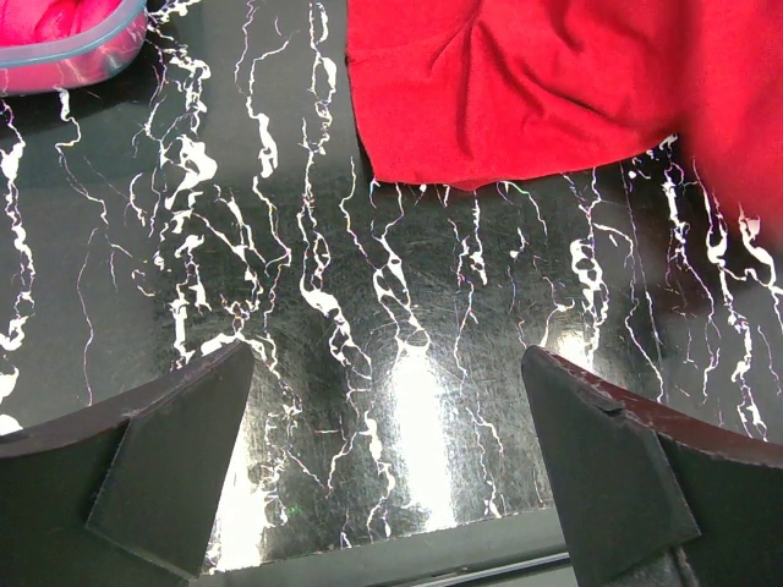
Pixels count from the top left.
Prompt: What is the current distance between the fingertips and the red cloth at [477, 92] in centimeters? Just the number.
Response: 30.4

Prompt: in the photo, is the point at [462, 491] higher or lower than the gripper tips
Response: lower

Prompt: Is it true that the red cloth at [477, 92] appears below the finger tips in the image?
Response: no

